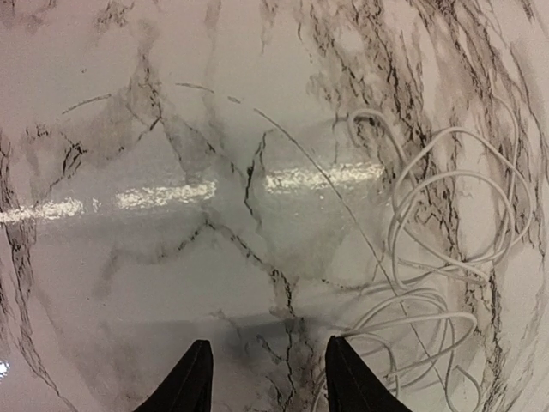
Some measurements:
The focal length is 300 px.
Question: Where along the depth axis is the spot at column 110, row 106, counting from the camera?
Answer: 3.7 inches

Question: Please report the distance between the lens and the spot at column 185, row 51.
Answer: 3.8 inches

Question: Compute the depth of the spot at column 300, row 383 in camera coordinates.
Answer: 4.3 inches

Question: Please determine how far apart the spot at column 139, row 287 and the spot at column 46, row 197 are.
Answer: 2.0 inches

